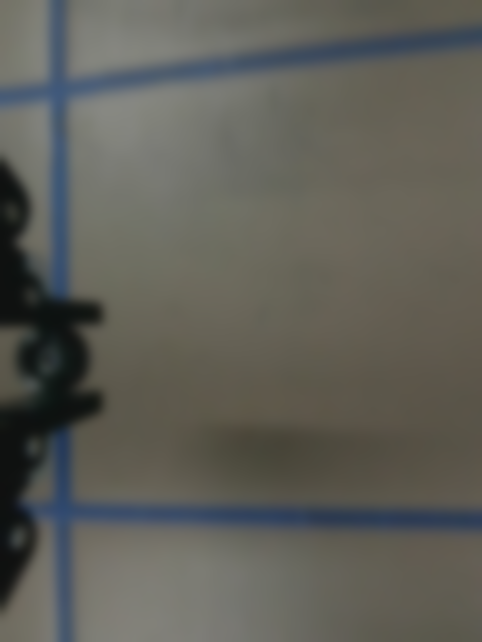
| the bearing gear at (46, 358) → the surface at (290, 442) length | 13.9 cm. |
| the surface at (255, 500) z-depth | 24.9 cm. |
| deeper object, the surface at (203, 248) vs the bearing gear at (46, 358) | The surface at (203, 248). |
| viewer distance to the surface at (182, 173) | 25.1 cm. |
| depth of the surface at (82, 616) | 26.8 cm. |
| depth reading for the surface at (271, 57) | 24.1 cm. |
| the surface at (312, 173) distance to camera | 24.0 cm. |
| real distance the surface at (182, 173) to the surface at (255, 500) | 18.0 cm. |
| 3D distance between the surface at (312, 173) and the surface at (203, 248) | 6.9 cm. |
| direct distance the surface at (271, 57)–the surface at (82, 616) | 32.6 cm. |
